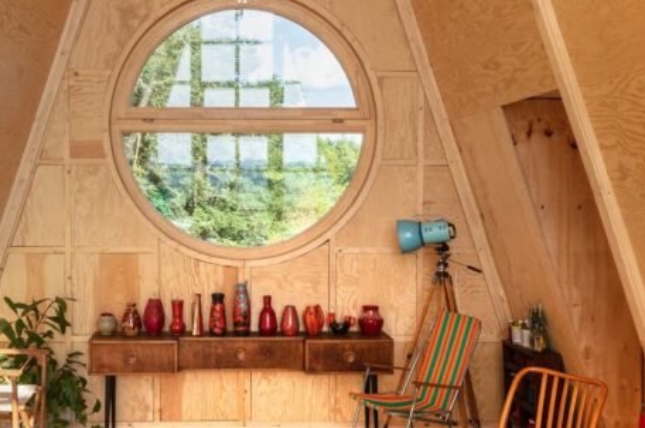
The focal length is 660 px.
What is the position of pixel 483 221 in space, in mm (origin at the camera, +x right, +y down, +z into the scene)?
(1159, 63, 5047)

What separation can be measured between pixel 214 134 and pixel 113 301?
1.47 meters

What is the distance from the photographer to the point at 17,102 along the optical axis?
427 centimetres

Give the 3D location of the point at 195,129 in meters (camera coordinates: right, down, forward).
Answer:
(-0.96, -0.63, 4.91)

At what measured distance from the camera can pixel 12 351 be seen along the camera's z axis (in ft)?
12.2

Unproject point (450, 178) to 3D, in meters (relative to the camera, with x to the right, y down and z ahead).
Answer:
(0.94, -0.25, 5.14)

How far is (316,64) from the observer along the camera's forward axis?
5085 mm

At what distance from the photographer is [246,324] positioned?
474 centimetres

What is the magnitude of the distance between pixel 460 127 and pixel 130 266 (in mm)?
2593

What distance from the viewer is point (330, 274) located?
16.5 feet

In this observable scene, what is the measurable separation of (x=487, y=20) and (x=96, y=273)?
3138 millimetres

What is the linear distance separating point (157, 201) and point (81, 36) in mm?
1341

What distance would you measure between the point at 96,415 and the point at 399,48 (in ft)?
11.7

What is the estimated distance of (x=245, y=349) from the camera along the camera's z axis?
453 cm

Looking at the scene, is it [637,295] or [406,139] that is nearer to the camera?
[637,295]

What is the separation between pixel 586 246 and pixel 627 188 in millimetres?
1442

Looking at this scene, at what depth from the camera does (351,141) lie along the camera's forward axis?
5098mm

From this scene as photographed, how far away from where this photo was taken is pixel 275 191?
502 cm

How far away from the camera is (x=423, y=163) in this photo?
5.12 metres
